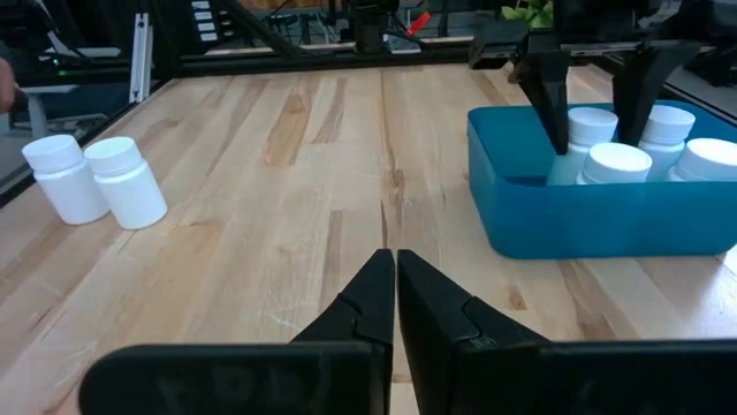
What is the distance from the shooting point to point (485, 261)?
0.900 ft

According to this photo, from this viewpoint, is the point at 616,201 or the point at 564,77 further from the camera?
the point at 564,77

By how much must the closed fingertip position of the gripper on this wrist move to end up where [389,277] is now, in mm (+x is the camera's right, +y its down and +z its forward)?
(-5, -2, -24)

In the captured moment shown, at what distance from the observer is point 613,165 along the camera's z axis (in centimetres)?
23.2

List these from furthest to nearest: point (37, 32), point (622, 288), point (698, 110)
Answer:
point (37, 32), point (698, 110), point (622, 288)

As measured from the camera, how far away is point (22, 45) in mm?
643

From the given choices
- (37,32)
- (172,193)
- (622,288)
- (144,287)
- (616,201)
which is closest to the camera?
(616,201)

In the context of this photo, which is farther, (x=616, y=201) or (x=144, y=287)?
(x=144, y=287)

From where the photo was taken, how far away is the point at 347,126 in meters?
0.47

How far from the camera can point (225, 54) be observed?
70.8 cm

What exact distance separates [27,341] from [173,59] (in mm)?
559

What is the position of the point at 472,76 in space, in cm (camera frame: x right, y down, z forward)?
(17.0, -20.4, 59.9)

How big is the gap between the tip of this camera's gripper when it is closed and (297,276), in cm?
17.6

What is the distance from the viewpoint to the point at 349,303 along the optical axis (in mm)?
72

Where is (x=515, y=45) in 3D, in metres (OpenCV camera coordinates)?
(0.107, -0.114, 0.268)

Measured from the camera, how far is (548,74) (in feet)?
0.89

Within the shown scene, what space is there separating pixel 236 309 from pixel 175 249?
9.0 cm

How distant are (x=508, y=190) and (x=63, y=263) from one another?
337 millimetres

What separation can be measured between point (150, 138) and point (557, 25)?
0.46 meters

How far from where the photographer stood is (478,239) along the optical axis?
0.961ft

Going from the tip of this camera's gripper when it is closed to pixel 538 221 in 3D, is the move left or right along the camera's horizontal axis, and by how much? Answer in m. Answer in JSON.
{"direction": "right", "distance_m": 0.098}

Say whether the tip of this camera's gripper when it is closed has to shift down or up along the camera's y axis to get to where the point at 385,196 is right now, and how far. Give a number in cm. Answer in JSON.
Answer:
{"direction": "up", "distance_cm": 2.6}

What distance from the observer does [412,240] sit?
296 millimetres

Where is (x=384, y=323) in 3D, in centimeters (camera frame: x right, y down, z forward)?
(0.3, 2.1, 6.5)

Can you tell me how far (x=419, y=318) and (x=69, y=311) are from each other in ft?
0.93

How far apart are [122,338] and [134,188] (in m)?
0.12

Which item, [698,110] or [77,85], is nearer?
[698,110]
